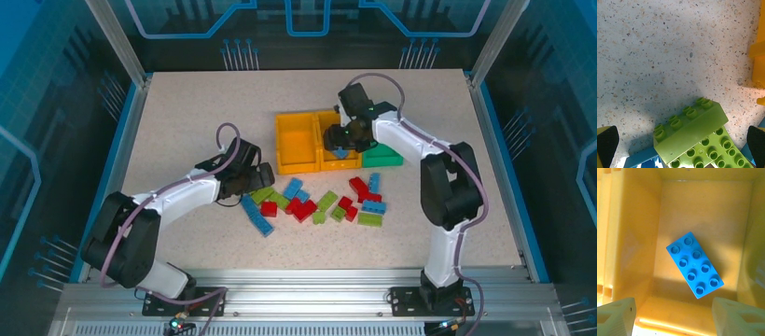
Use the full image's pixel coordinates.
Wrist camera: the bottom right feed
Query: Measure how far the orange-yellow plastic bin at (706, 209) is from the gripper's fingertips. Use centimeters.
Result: 10.7 cm.
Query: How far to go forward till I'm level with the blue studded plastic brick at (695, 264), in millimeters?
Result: 50 mm.
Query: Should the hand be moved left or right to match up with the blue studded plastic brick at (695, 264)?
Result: Right.
